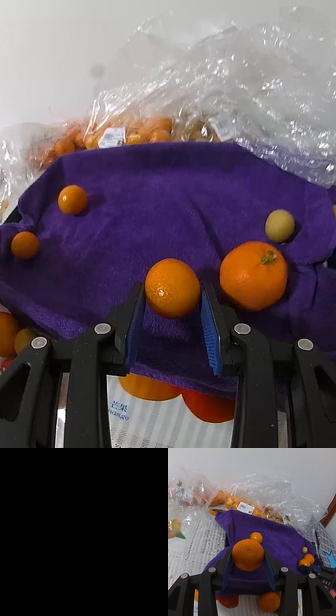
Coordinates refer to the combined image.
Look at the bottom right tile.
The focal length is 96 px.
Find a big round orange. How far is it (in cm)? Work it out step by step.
Location: (248, 554)
Edges: (231, 555), (264, 555)
Size in the image = 264 - 231 = 33 px
Real size ≈ 3.7 cm
Distance = focal length × real size / size in the image = 96 × 3.7 / 33 = 10.8 cm
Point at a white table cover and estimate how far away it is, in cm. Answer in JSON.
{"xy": [171, 543], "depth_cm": 15.6}
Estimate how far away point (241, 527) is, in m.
0.281
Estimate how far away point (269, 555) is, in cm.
10.1
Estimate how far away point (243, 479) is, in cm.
34.3
